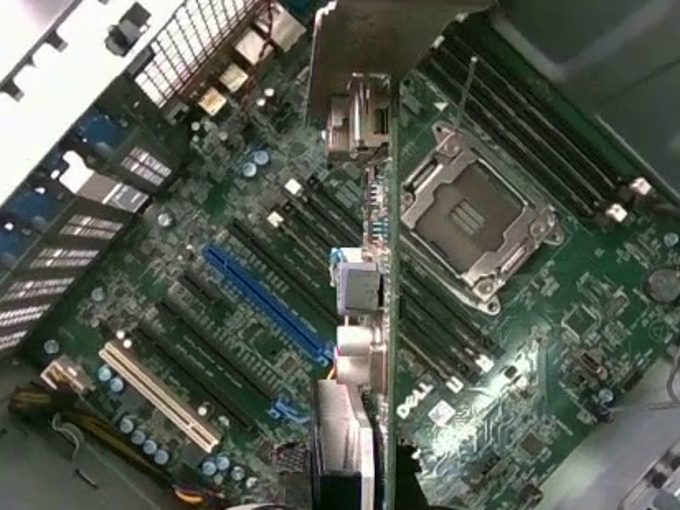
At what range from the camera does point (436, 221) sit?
384 millimetres

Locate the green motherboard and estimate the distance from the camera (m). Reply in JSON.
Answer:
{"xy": [524, 307], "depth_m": 0.389}

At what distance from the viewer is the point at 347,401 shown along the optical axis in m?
0.145

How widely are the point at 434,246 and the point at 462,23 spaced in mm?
129

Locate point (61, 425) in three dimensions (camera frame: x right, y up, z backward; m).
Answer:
(-0.147, -0.090, -0.332)

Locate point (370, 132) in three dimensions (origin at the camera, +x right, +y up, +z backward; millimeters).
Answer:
(6, 25, -135)

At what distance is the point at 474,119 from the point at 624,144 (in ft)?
0.291

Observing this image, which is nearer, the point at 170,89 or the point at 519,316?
the point at 170,89

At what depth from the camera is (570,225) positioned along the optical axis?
0.392 meters

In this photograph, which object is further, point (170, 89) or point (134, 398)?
point (134, 398)

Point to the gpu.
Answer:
(375, 256)

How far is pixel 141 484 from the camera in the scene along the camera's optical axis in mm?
356

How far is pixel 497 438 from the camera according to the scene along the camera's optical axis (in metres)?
0.388

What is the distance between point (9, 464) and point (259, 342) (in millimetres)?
149

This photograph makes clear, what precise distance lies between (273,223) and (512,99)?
15.8 centimetres

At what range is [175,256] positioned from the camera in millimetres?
377

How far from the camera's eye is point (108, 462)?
34.8cm

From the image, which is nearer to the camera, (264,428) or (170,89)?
(170,89)

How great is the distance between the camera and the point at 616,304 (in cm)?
39.3
